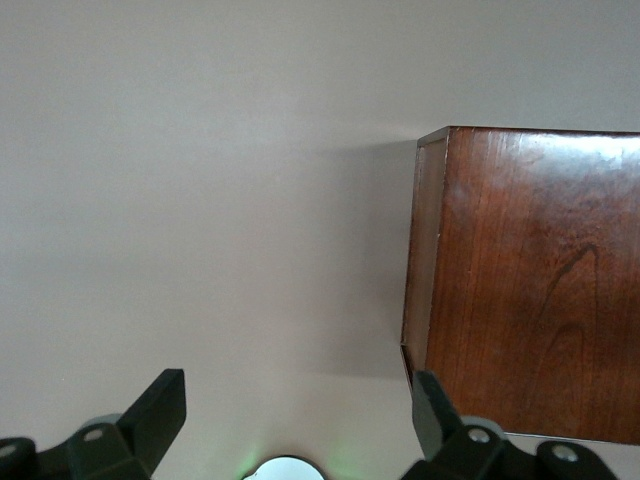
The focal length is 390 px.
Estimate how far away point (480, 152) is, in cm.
39.1
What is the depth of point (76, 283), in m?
0.694
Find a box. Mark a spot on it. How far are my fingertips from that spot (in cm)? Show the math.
Where the fingertips would meet: at (298, 390), depth ≈ 16.4 cm
Box: at (539, 290), depth ≈ 41.2 cm
Forward = object depth − fingertip depth = 41.2 − 16.4 = 24.8 cm
Right of the fingertips ≈ 24.2 cm
Down from the fingertips ≈ -1.3 cm
Straight-line distance = √(forward² + right² + down²) = √(24.8² + 24.2² + (-1.3)²) = 34.7 cm
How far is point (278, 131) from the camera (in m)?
0.612
